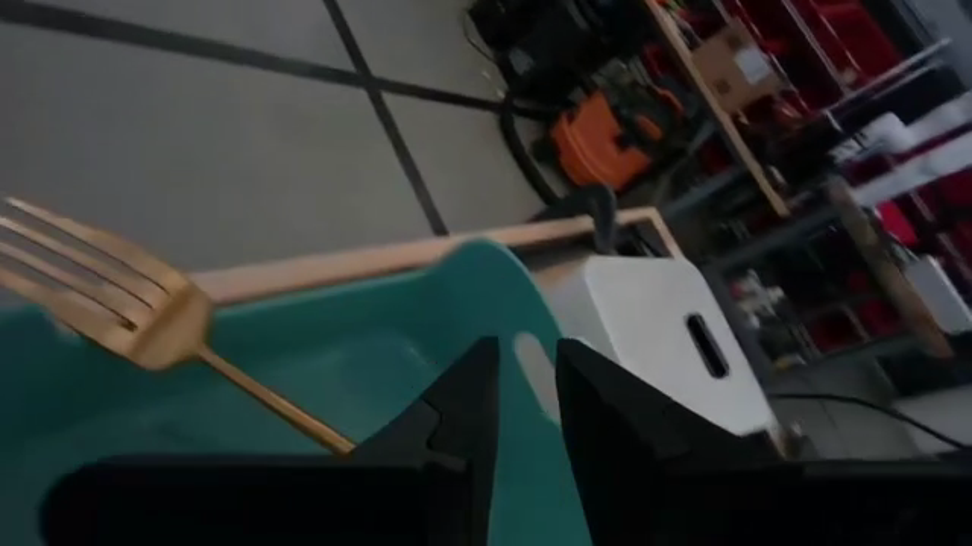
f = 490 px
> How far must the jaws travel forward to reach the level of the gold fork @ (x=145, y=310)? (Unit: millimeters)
approx. 25 mm
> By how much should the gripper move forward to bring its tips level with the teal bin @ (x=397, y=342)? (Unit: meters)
approx. 0.129 m
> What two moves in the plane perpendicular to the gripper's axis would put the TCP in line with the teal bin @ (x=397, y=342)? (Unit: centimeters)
left by 5.8 cm and down by 6.2 cm
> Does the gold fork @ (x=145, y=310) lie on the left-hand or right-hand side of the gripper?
left
